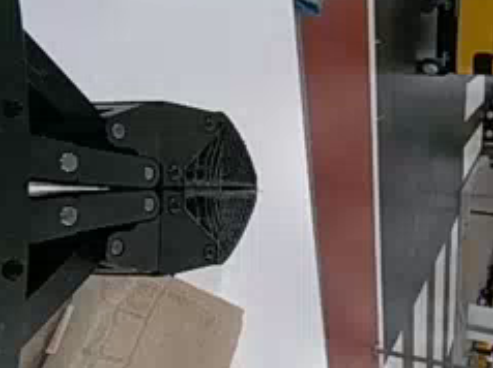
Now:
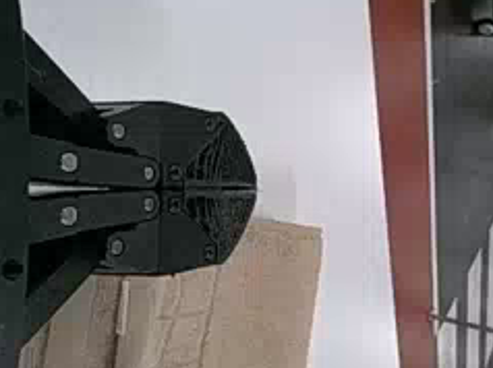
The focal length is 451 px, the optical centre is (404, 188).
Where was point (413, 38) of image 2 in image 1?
[357, 75]
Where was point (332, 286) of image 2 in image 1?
[258, 319]
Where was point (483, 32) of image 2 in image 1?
[427, 71]
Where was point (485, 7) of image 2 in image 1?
[429, 48]
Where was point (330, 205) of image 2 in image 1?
[256, 243]
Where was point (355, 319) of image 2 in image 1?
[281, 351]
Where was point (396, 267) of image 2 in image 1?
[340, 301]
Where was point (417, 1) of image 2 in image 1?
[362, 40]
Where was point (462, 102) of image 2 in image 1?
[407, 137]
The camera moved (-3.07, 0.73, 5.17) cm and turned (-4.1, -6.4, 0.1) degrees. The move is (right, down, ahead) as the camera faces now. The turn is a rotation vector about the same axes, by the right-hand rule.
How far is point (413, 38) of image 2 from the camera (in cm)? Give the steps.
Match in image 1: (357, 75)
Lens distortion: small
With the camera's turn undone = (357, 75) rotated by (4.1, 6.4, -0.1) degrees = (407, 41)
Disparity in x = 407 - 413 = -6 px, too small to triangulate
Depth by eye: about 275.2 cm
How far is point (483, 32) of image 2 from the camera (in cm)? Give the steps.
Match in image 1: (427, 71)
Lens distortion: small
With the camera's turn undone = (427, 71) rotated by (4.1, 6.4, -0.1) degrees = (479, 34)
Disparity in x = 479 - 483 = -4 px, too small to triangulate
Depth by eye: about 379.6 cm
